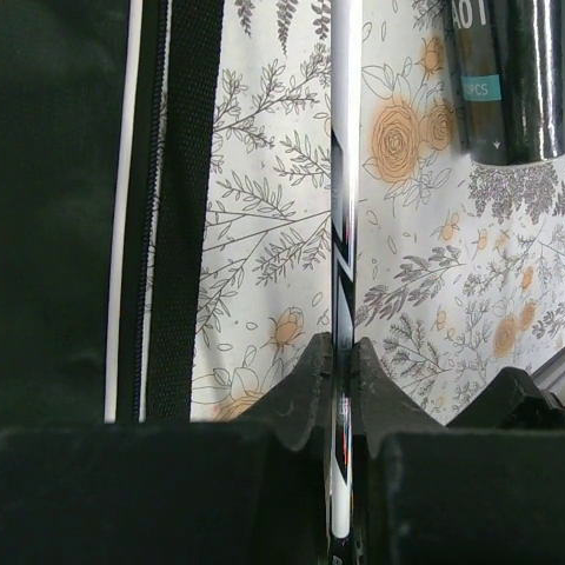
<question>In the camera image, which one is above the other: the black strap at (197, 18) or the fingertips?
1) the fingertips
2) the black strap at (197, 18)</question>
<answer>2)</answer>
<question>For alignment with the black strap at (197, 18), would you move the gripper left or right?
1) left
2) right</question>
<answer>1)</answer>
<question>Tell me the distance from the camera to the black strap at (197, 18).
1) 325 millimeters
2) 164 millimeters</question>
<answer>2)</answer>
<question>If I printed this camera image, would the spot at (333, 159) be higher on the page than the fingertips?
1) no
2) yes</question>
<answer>2)</answer>
